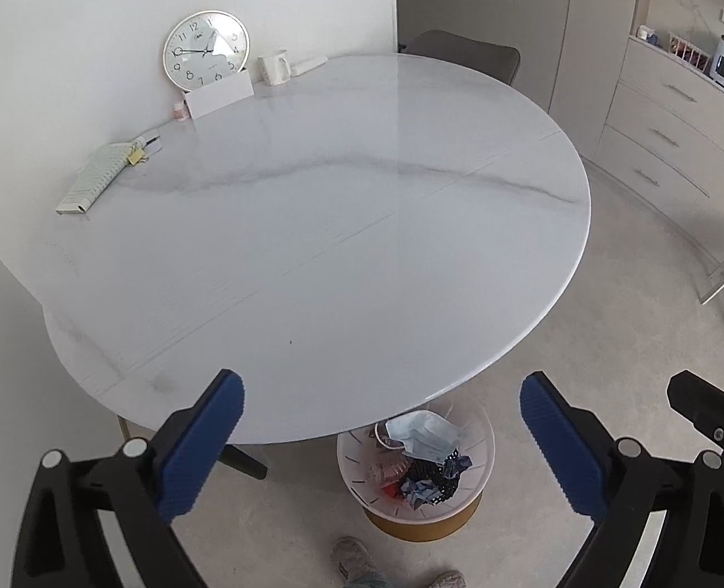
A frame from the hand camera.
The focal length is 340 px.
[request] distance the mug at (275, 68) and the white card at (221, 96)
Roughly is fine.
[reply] 18 centimeters
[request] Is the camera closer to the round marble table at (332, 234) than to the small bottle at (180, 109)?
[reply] yes
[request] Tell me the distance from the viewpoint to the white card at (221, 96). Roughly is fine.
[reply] 77 centimeters
